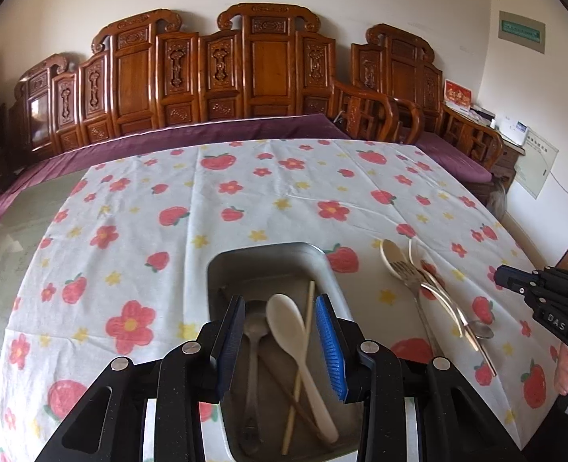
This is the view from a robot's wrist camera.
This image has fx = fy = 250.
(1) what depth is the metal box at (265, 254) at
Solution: The estimated depth of the metal box at (265, 254) from the camera is 26.4 cm.
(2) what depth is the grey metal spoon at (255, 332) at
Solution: The estimated depth of the grey metal spoon at (255, 332) from the camera is 23.7 cm.
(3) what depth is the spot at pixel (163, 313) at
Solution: The estimated depth of the spot at pixel (163, 313) from the camera is 24.5 cm.
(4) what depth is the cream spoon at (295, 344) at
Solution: The estimated depth of the cream spoon at (295, 344) from the camera is 21.3 cm.
